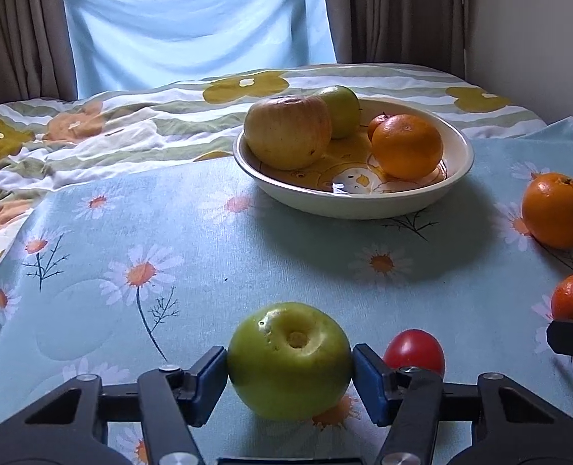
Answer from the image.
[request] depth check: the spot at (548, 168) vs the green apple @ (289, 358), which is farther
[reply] spot at (548, 168)
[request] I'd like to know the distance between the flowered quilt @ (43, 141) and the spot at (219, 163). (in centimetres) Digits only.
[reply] 102.9
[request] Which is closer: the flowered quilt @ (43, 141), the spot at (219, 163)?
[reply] spot at (219, 163)
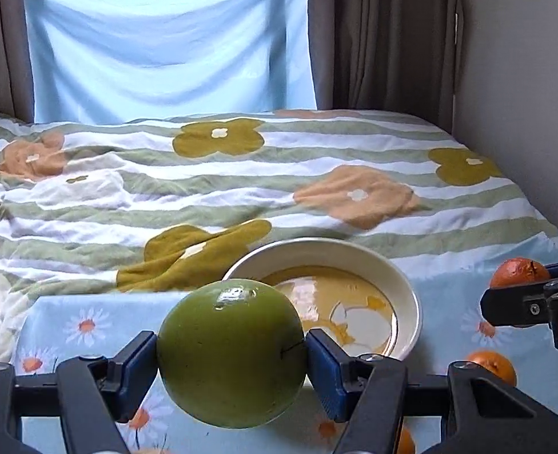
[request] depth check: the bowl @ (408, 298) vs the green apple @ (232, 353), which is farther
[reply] bowl
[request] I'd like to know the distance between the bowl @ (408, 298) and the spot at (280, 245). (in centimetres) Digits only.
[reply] 15.4
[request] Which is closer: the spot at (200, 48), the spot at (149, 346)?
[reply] spot at (149, 346)
